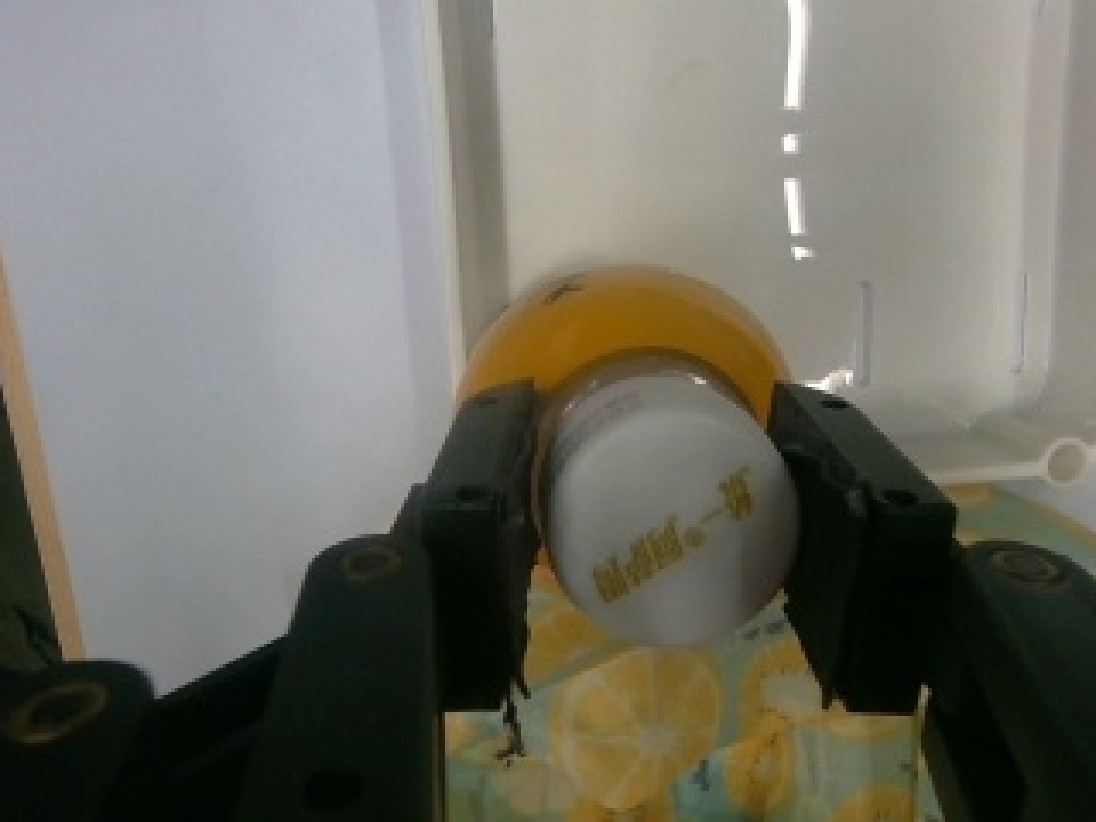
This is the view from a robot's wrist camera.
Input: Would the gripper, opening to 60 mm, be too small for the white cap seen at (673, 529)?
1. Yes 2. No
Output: 2.
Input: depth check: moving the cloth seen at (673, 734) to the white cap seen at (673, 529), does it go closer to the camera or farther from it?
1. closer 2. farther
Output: 1.
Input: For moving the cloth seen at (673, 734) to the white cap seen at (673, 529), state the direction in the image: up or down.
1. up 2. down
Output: 1.
